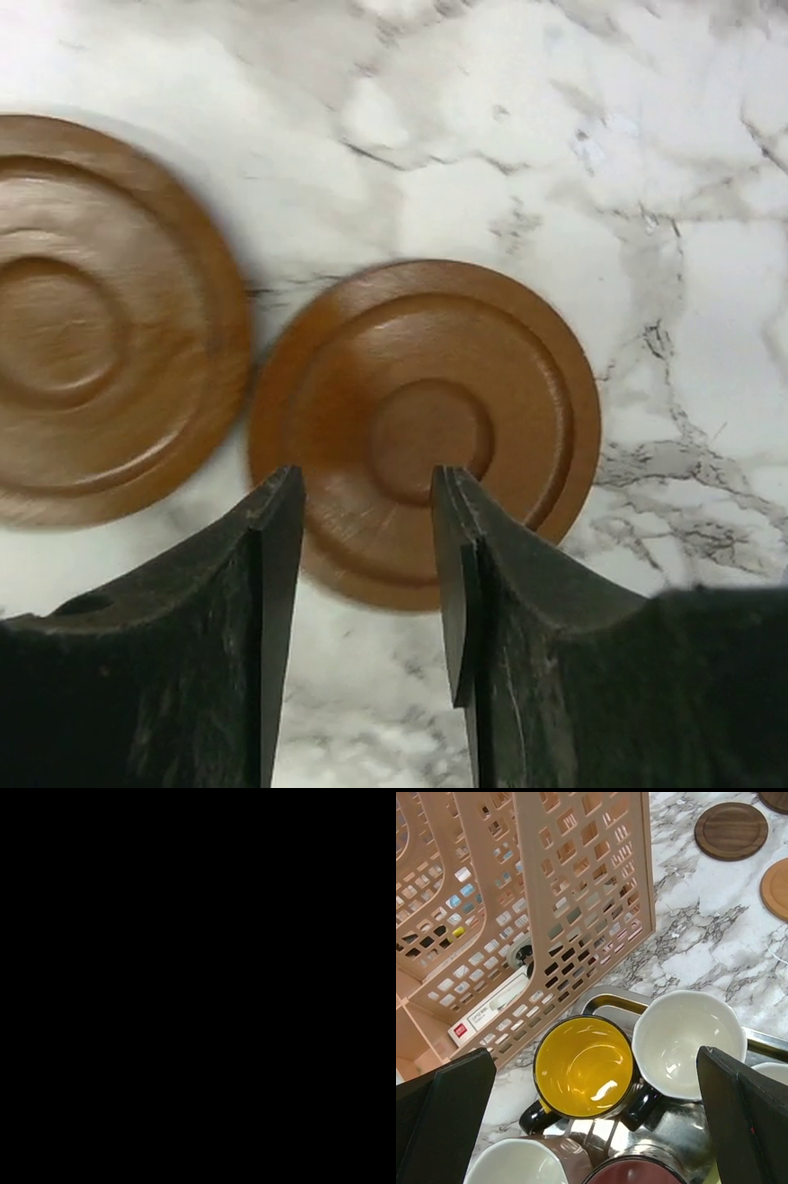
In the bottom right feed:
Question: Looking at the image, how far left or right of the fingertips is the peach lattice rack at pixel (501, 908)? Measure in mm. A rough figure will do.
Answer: 97 to the left

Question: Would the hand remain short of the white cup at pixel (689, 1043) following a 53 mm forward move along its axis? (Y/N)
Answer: Y

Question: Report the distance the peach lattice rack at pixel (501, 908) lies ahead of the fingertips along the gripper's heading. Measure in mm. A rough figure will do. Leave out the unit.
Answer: 214

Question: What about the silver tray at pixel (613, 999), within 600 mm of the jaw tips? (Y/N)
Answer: Y

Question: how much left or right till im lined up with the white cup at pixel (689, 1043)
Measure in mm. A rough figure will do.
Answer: 72 to the right

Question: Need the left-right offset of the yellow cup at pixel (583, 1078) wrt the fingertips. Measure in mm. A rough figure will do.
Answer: 21 to the left

